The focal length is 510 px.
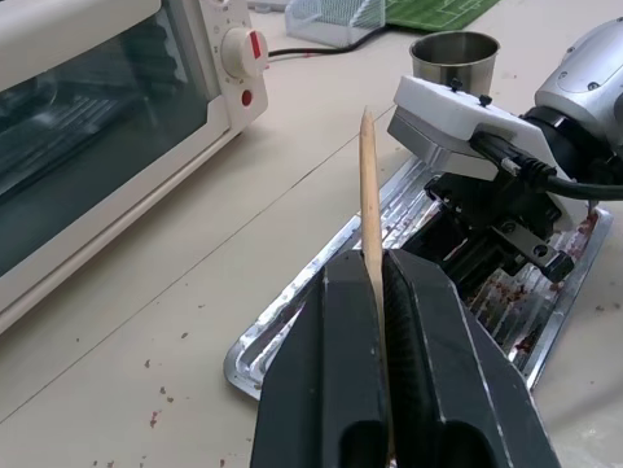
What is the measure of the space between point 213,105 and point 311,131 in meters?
0.102

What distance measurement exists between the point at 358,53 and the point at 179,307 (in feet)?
1.261

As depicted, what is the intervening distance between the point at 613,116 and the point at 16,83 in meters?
0.272

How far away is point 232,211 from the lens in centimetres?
38.2

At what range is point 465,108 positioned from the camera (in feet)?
0.666

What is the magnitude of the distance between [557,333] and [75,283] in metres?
0.295

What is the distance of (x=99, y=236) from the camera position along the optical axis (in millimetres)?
323

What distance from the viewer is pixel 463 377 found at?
0.062 meters

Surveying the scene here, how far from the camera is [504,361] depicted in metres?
0.066

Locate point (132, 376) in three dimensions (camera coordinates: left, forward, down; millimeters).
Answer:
(97, 280, 77)

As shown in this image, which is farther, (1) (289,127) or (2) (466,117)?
(1) (289,127)

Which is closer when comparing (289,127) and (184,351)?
(184,351)

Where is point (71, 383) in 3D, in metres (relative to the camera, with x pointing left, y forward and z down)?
(0.131, 0.284, 0.082)

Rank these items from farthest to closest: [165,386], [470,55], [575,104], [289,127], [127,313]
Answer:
1. [289,127]
2. [470,55]
3. [127,313]
4. [165,386]
5. [575,104]

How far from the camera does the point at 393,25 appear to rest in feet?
2.071

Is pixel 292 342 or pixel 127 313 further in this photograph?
pixel 127 313

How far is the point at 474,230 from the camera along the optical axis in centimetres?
24.7

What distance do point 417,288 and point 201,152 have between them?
0.332m

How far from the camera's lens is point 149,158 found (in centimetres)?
34.6

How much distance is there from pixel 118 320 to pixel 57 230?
6.4 cm

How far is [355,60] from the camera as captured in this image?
0.562 meters

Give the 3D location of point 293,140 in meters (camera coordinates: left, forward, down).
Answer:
(0.016, 0.448, -0.081)

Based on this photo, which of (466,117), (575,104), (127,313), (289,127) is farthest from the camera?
(289,127)
